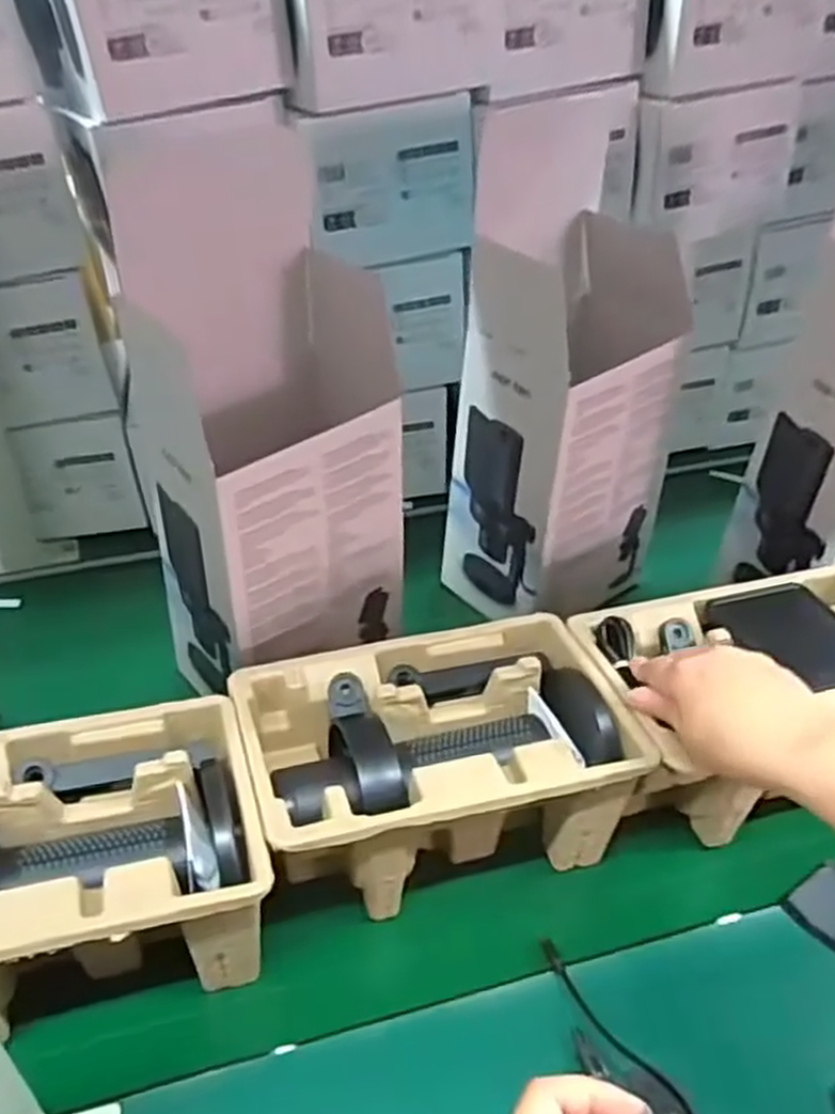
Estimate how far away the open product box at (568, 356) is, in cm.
66.9
